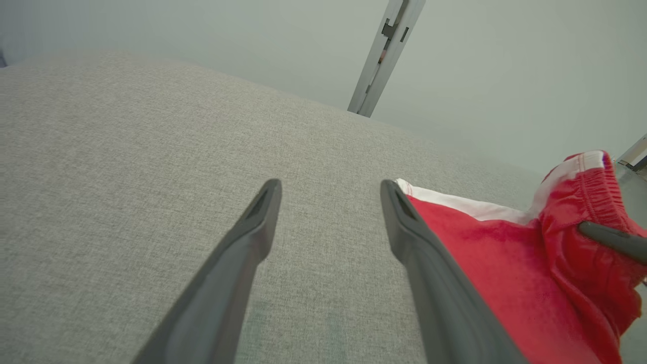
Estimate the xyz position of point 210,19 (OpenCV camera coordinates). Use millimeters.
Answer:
(-268, -365, 570)

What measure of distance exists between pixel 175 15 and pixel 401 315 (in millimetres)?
733

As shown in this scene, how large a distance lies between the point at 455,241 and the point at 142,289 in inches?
10.05

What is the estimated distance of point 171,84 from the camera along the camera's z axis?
30.6cm

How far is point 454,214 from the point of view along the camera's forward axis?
0.261 metres

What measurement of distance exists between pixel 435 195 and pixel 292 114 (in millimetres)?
207

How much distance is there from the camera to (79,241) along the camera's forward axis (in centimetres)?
14.3

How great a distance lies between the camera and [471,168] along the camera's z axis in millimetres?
381

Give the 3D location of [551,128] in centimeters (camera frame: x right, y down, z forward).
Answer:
(72.4, -14.6, 75.8)

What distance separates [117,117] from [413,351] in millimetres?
316

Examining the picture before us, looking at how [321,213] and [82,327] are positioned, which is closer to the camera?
[82,327]

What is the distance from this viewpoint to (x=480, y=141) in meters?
0.787

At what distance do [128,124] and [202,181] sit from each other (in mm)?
103

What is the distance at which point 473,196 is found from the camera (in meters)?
0.308

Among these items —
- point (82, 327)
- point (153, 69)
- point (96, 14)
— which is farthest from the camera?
point (96, 14)

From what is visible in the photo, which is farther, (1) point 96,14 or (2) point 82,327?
(1) point 96,14

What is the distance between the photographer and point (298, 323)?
14.9 centimetres

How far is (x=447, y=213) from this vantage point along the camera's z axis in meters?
0.260

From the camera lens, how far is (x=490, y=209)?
0.901 ft

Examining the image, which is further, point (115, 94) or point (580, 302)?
point (115, 94)

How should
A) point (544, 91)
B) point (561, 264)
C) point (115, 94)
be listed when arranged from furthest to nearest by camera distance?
point (544, 91)
point (115, 94)
point (561, 264)

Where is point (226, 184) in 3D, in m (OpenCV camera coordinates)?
(-0.082, 0.009, 0.207)

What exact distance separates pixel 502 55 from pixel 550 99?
232 millimetres
